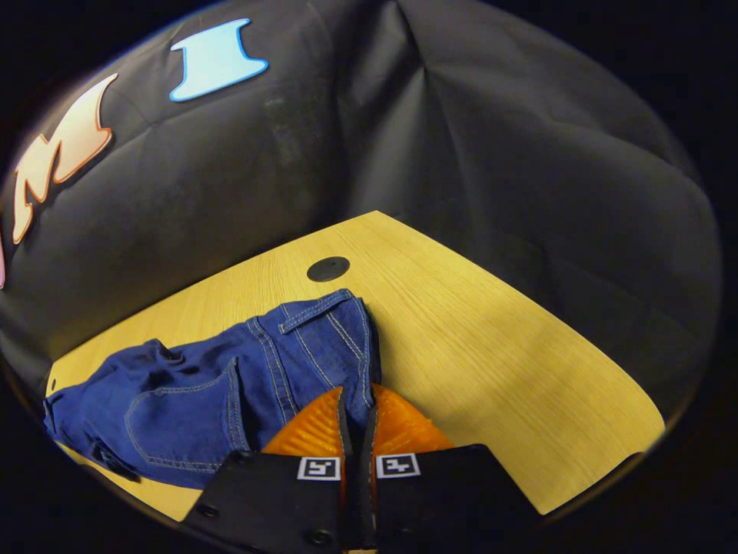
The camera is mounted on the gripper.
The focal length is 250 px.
Out of the jeans located at (210, 392) and the surface at (321, 281), which one is the farther away?
the surface at (321, 281)
Distance of the surface at (324, 123) from the lens (inches)? A rough figure will do.
roughly 14 in
How far does the camera sit from the waist located at (340, 331) (inches)? A rough figure will do.
roughly 8 in
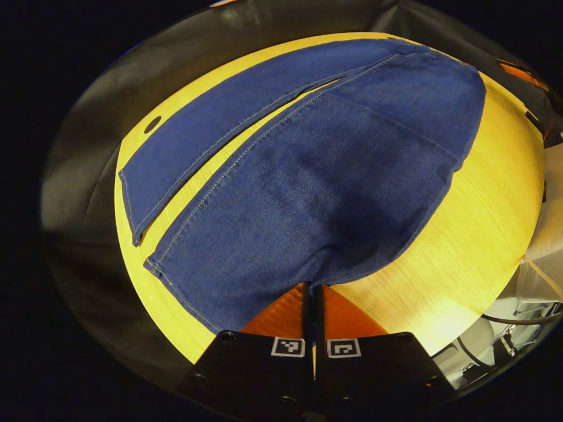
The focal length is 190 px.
Out of the near-leg cuff located at (223, 287) and the surface at (218, 113), which one is the farther away?
the surface at (218, 113)
Distance of the surface at (343, 109) from the lens (inches)? A rough figure will do.
roughly 7 in
How far does the camera sit from the surface at (245, 131) (inches)? A rough figure will do.
roughly 8 in
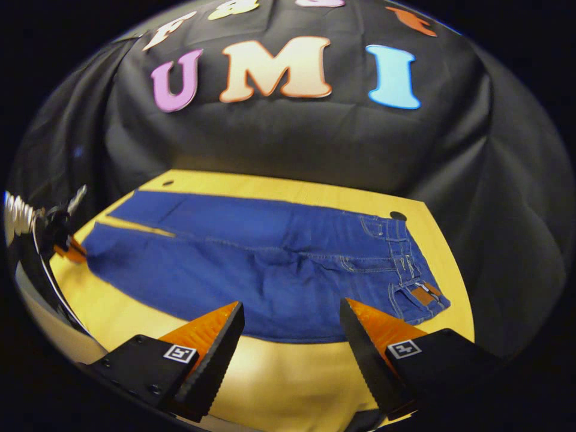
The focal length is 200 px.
Out of the surface at (194, 176) and the surface at (279, 342), which one is the farther away?
the surface at (194, 176)
Distance of the surface at (204, 158) from the lens (inches)? A rough figure will do.
roughly 28 in
How far does the camera sit from the surface at (253, 349) (inches)? A rough figure will do.
roughly 8 in
